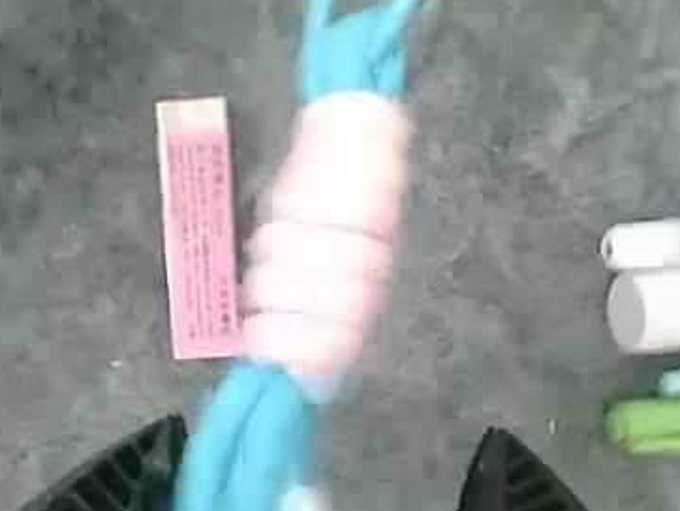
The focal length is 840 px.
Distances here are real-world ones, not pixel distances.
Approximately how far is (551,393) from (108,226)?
121 mm

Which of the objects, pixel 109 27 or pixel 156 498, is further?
pixel 109 27

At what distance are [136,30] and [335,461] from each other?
117 mm

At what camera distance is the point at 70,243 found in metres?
0.20

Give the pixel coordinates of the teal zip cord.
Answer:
(237, 485)

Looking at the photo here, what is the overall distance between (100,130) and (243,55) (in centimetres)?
3.8

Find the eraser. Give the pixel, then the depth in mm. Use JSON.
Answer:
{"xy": [200, 230], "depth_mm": 191}

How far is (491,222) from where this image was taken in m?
0.22

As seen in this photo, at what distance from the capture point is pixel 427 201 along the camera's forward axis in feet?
0.70

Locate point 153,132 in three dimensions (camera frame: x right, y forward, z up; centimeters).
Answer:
(-4.5, 20.1, 2.9)

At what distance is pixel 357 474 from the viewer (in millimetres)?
218

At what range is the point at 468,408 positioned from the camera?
221 mm

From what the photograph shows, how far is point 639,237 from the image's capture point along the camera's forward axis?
0.21m

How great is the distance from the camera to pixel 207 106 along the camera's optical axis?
18.9cm

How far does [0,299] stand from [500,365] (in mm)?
127

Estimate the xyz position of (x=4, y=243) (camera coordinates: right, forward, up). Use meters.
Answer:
(-0.080, 0.198, 0.003)

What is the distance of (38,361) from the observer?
7.94 inches
